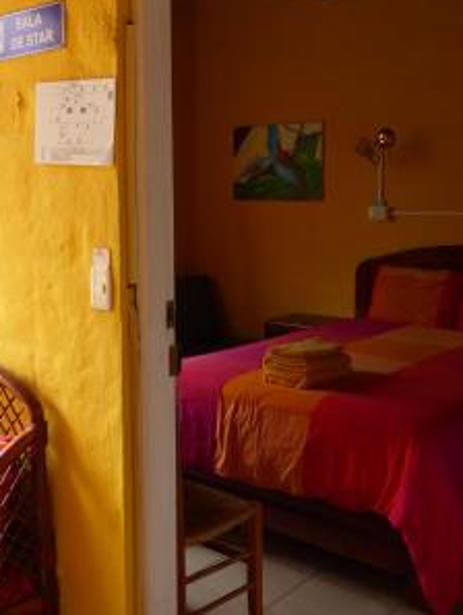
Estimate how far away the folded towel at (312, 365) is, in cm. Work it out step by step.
Edges: (261, 365), (351, 365)
Physical size ≈ 35.8 cm
Apparent size = 351 − 261 = 90 px
Focal length ≈ 760 px
Depth = focal length × physical size / apparent size = 760 × 35.8 / 90 = 302.3 cm
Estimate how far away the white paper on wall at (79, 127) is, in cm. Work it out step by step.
Edges: (74, 79), (74, 166)
Physical size ≈ 21.0 cm
Apparent size = 166 − 79 = 87 px
Depth = focal length × physical size / apparent size = 760 × 21.0 / 87 = 183.4 cm
